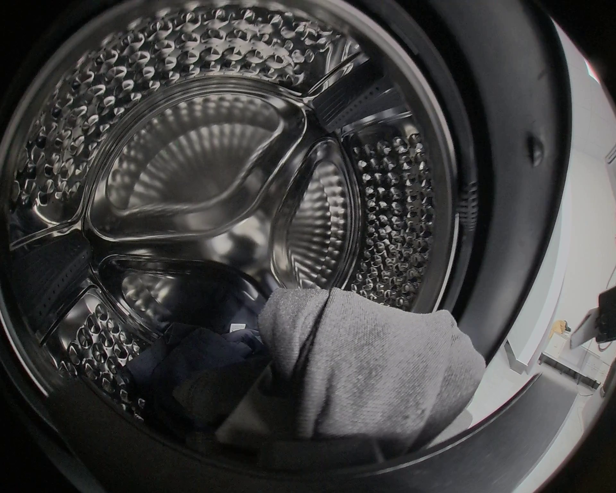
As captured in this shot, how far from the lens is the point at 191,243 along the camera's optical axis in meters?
0.206

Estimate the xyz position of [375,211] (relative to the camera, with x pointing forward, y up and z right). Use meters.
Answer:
(0.313, 0.069, 0.134)

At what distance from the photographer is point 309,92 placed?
0.754 feet

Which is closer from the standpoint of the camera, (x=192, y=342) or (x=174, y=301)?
(x=192, y=342)

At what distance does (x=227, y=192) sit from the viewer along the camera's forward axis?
209 mm

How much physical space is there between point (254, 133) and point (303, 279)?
273 mm

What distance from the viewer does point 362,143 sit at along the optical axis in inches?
10.30

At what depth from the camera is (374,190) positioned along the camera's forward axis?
29.8 cm

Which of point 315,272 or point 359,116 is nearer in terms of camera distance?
point 359,116

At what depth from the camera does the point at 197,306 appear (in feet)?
0.847

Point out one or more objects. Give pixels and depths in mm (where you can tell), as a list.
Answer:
- steel drum (192, 160): 189 mm
- garment (372, 366)

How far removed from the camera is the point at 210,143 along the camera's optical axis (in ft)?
0.648

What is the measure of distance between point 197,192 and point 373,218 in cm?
31.2

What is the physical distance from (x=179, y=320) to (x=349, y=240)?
1.242ft

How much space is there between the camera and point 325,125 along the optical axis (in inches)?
9.39

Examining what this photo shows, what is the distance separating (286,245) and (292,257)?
0.029 meters

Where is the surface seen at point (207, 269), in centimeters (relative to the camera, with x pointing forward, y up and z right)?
(23.0, -3.6, -15.4)
